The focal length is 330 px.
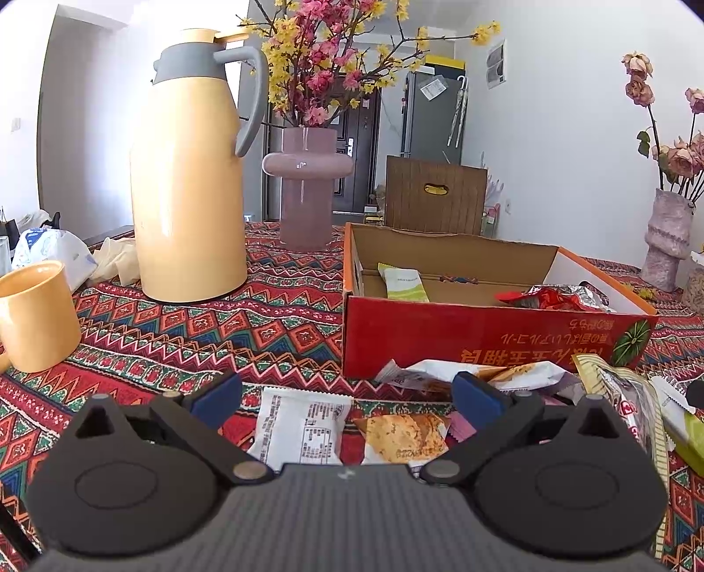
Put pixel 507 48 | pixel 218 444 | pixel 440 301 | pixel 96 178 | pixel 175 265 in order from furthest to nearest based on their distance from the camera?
pixel 96 178, pixel 507 48, pixel 440 301, pixel 175 265, pixel 218 444

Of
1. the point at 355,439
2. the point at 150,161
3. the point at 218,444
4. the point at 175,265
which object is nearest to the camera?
the point at 218,444

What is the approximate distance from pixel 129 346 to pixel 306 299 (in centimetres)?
19.2

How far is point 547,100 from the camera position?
1244 millimetres

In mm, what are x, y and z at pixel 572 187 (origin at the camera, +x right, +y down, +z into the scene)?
(979, -461, 1133)

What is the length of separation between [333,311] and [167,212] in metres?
0.20

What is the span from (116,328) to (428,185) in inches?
45.35

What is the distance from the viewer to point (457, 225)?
1.20 meters

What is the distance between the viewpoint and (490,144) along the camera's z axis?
208.2 cm

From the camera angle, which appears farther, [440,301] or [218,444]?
[440,301]

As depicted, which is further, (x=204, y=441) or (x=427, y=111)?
(x=427, y=111)

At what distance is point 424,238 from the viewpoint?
42.3cm

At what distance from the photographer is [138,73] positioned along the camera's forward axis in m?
2.11

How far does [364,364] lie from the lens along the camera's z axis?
0.24 m

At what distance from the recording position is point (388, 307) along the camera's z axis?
0.702ft

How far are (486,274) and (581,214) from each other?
1049mm

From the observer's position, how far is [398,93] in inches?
150.00

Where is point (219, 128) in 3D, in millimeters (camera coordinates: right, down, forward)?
(-131, -169, 288)

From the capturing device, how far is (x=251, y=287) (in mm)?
375

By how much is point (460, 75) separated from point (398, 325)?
3.30 meters

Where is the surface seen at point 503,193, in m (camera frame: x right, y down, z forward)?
(1.010, -0.647, 1.901)

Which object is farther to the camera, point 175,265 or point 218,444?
point 175,265

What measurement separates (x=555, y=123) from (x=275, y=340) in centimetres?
166.8
